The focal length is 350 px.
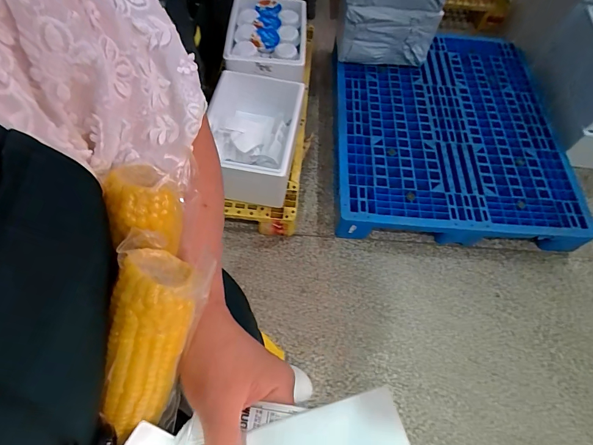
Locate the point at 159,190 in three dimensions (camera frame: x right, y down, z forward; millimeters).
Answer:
(-80, -19, 203)

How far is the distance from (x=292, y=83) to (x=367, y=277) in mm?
788

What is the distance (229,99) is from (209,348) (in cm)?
139.4

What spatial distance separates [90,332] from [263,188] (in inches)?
63.03

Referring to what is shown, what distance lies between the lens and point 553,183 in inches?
56.25

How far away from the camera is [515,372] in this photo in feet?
4.032

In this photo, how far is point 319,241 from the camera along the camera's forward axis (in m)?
1.406

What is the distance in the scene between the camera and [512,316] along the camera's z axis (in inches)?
52.37

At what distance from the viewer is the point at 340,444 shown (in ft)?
0.646

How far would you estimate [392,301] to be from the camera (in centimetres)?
132.2

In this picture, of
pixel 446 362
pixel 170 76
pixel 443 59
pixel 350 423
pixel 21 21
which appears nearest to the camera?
pixel 21 21

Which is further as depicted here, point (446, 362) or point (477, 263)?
point (477, 263)

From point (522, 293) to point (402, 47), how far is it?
1131 mm

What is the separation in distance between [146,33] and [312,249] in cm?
118.2

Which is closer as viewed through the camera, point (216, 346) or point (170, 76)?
point (216, 346)

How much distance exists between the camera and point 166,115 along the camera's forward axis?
0.866ft

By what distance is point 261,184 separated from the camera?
1.739 m

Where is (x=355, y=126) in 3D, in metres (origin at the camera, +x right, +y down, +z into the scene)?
(0.257, -0.422, 1.510)

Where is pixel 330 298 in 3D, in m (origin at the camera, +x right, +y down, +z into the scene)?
(0.129, 0.285, 1.311)

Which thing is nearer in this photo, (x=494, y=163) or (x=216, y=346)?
(x=216, y=346)

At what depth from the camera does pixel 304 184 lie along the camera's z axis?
5.108 ft

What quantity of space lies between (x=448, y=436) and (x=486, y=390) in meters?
0.210

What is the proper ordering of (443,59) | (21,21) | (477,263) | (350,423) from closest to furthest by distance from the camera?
(21,21) → (350,423) → (477,263) → (443,59)
